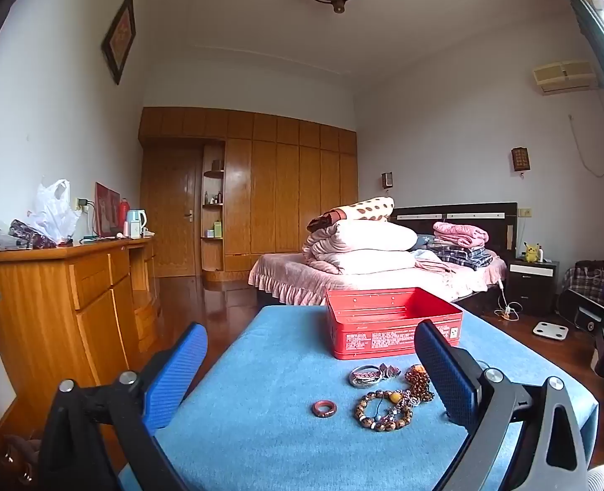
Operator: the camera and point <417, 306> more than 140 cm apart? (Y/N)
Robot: N
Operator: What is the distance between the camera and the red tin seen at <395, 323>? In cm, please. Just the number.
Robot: 39.0
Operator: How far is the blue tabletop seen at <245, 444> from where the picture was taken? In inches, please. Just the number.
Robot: 7.8
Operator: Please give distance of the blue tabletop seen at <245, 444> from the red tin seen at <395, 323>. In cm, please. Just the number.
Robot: 29.5
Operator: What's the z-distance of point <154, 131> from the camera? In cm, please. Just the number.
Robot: 293.7
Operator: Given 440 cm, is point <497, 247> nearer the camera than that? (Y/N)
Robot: Y
